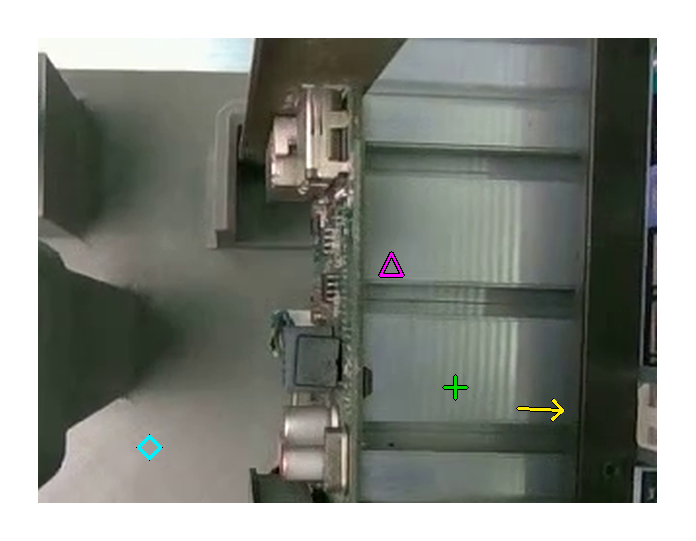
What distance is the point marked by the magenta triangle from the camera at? Around 8.8in.
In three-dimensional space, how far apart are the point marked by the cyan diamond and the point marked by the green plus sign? Around 3.5in.
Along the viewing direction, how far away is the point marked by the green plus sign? Around 8.8in.
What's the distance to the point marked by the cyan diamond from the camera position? Around 8.2in.
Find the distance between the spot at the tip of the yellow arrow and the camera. Around 9.0in.
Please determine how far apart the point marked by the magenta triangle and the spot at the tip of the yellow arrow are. Around 2.6in.
